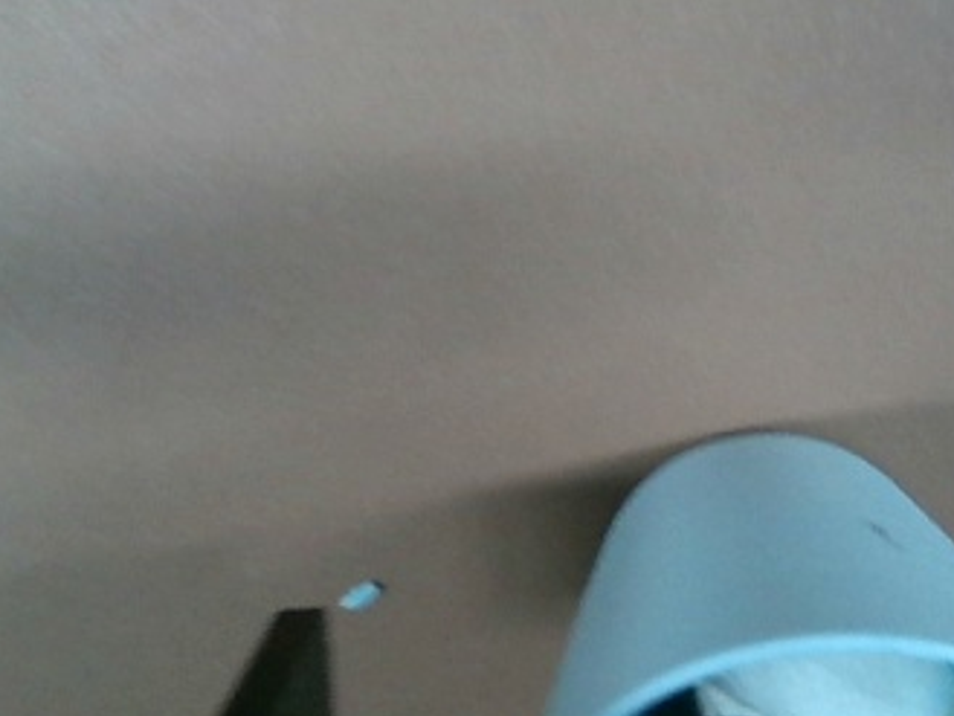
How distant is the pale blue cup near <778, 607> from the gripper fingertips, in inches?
about 2.2 in

